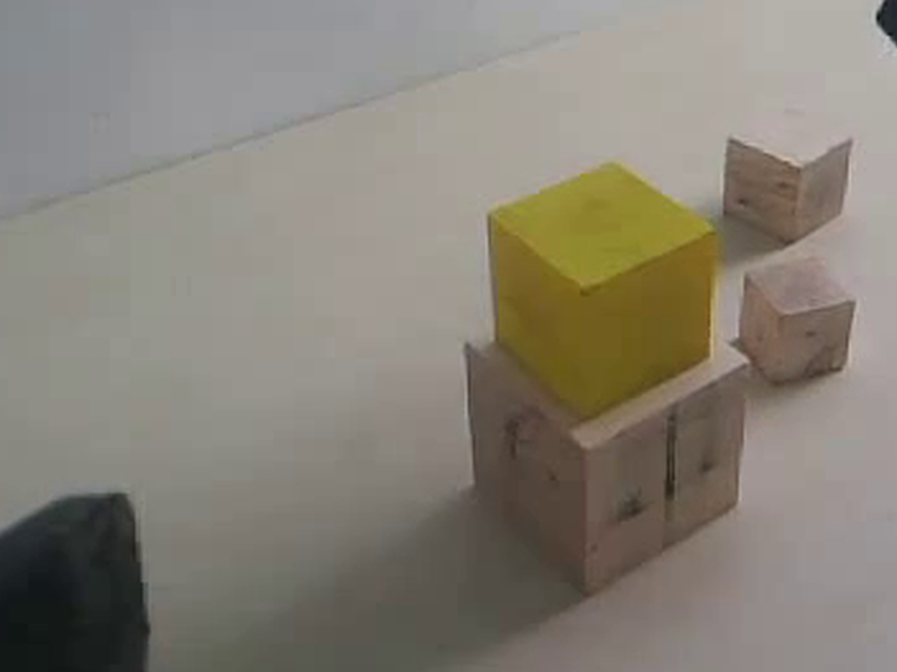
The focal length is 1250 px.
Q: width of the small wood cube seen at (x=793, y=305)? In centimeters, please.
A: 5.1 centimeters
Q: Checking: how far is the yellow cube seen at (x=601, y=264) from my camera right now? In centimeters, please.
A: 42.7 centimeters
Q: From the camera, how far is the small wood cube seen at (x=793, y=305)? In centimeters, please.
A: 57.2 centimeters
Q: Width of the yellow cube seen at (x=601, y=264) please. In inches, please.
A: 3.6 inches
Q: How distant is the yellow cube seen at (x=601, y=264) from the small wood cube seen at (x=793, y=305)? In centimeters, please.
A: 16.9 centimeters
